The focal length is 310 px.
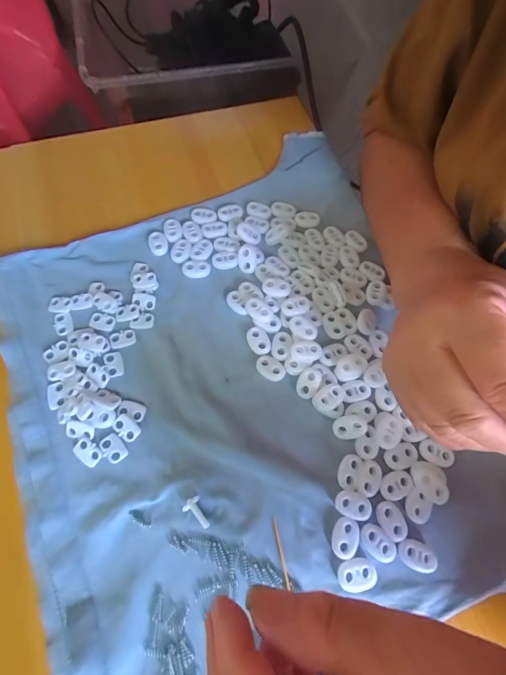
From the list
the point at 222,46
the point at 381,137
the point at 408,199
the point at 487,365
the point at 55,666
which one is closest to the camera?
the point at 487,365

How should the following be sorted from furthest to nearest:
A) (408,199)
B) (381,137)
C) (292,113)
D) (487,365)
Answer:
(292,113) → (381,137) → (408,199) → (487,365)

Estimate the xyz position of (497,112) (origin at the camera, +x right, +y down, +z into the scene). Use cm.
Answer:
(14.1, -12.9, 18.1)

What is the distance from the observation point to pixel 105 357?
0.23 m

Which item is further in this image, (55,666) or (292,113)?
(292,113)

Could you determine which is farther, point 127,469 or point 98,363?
point 98,363

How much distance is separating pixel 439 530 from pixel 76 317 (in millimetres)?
290

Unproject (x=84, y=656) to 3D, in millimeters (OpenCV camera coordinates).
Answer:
(-86, 162, 159)

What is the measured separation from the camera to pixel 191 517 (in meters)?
0.19

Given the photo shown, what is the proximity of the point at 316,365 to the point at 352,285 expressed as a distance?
0.251 feet

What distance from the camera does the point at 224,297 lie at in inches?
9.85

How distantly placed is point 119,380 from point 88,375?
0.070ft

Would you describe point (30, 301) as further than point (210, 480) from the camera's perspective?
Yes

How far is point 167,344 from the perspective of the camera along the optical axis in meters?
0.23

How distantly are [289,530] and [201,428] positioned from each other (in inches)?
3.26

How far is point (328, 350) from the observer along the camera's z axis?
0.23 metres

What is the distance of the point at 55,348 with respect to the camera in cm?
22.7

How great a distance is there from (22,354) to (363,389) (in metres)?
0.24

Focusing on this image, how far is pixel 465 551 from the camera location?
0.640 feet

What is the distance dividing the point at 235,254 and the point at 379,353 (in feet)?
0.45

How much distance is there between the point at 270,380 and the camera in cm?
22.3

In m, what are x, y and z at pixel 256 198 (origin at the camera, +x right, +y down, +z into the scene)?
(0.003, -0.130, 0.292)

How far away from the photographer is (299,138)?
319 mm
